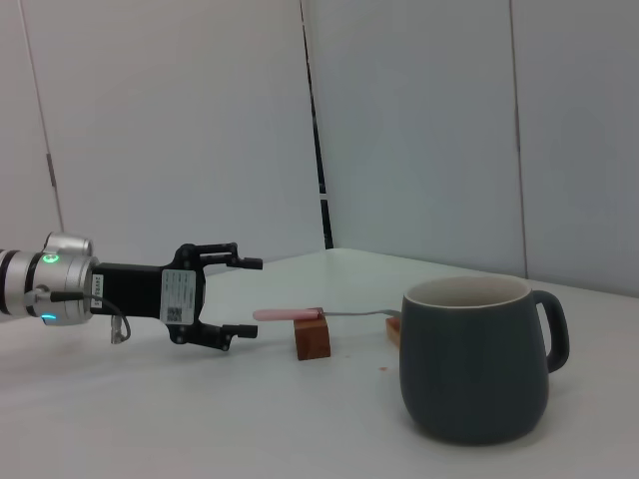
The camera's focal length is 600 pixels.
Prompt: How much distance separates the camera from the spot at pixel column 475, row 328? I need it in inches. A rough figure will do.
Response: The camera is 14 inches from the spot at pixel column 475, row 328.

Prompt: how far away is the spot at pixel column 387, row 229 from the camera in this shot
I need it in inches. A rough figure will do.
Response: 37 inches or so.

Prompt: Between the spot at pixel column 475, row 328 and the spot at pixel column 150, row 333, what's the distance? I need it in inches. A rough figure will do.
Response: I'd say 17 inches.

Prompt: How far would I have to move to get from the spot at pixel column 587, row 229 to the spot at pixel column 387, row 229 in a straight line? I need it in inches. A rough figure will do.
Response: Roughly 13 inches.

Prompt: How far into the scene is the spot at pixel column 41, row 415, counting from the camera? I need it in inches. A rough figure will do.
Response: The camera is 19 inches from the spot at pixel column 41, row 415.

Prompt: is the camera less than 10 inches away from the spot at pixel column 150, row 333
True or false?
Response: False.

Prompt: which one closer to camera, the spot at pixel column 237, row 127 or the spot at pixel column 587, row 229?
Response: It looks like the spot at pixel column 587, row 229 is nearer.

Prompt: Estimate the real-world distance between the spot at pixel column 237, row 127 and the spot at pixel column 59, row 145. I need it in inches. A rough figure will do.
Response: Estimated: 10 inches.

